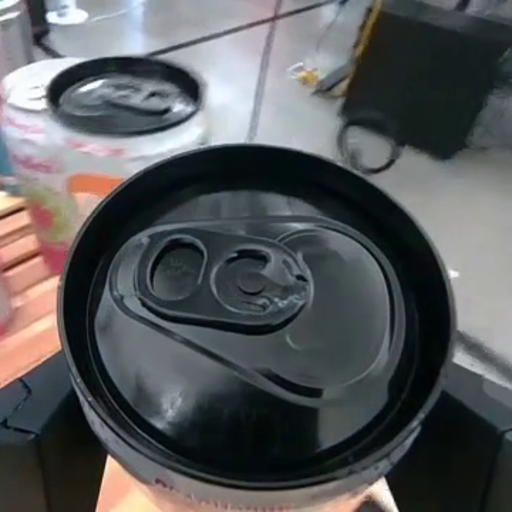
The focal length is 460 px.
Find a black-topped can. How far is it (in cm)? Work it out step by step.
Pixel: (255, 303)
Opposite edges: (61, 327), (454, 327)
Size in pixels = 454 - 61 = 393 px
True size ≈ 6.1 cm
Depth = focal length · true size / size in pixels = 460 · 6.1 / 393 = 7.1 cm
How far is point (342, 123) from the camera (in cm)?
239.3
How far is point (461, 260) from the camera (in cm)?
175.8
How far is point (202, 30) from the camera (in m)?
3.221
